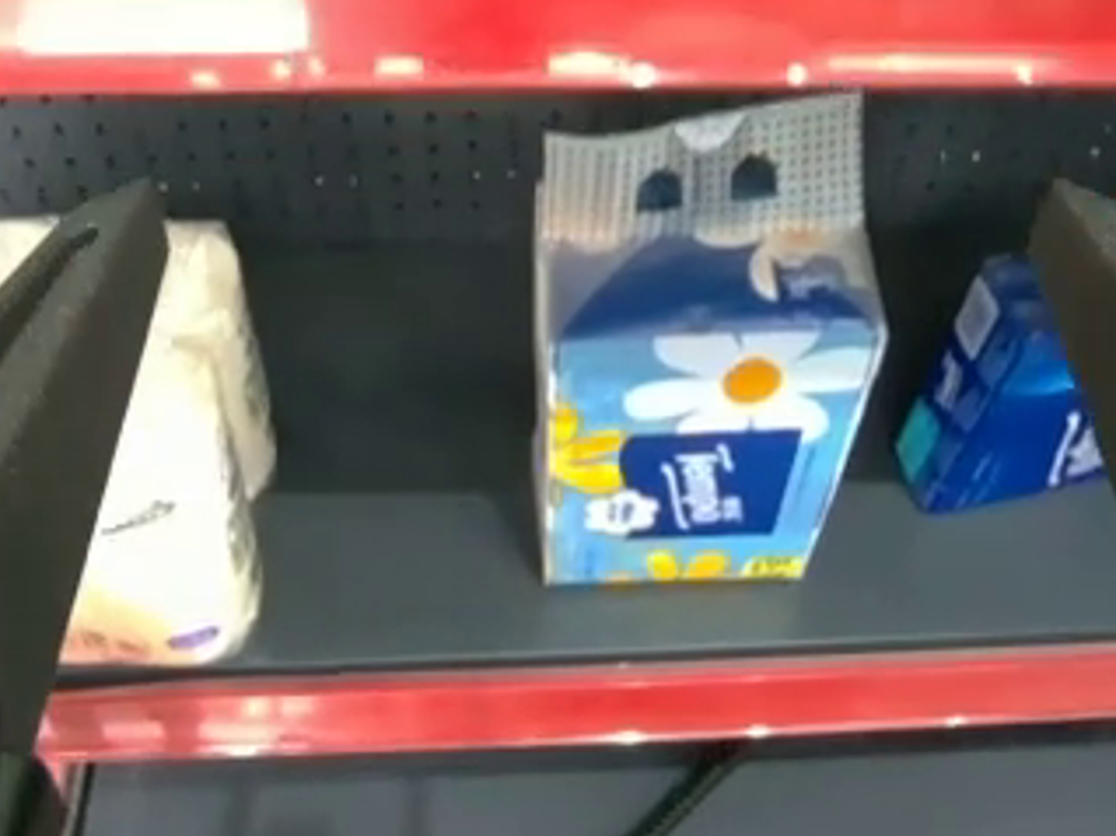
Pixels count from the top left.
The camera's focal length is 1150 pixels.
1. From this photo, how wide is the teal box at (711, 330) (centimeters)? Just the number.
13.5
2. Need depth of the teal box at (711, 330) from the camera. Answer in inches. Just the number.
17.5
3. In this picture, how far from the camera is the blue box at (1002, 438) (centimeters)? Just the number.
55.9
